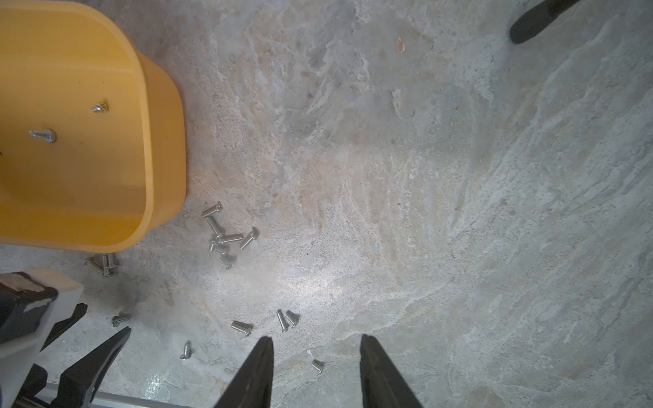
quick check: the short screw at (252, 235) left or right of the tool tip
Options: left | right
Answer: left
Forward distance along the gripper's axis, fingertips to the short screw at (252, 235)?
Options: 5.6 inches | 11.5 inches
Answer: 5.6 inches
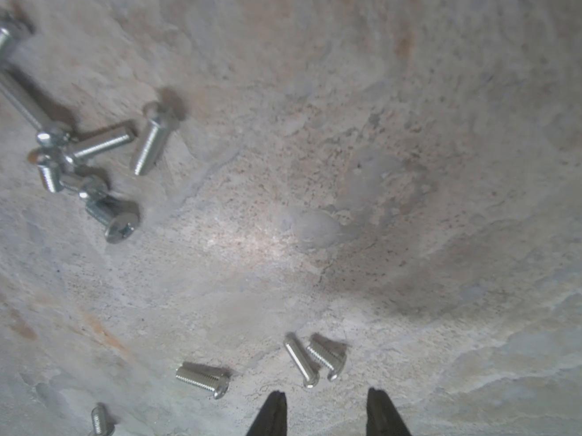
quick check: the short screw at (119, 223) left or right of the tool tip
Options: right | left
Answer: left
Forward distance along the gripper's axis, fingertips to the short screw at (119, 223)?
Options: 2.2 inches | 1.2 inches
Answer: 1.2 inches
